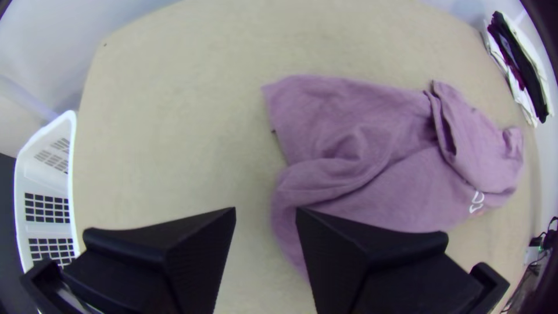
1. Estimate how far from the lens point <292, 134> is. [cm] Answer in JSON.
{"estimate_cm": 15.9}
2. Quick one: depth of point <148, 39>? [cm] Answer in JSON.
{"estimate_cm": 21.2}
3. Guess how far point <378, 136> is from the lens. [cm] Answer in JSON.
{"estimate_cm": 14.6}
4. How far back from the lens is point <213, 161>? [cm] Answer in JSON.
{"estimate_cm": 17.1}
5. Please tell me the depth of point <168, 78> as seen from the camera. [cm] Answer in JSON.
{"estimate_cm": 19.3}
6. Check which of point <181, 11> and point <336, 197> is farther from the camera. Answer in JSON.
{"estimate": "point <181, 11>"}
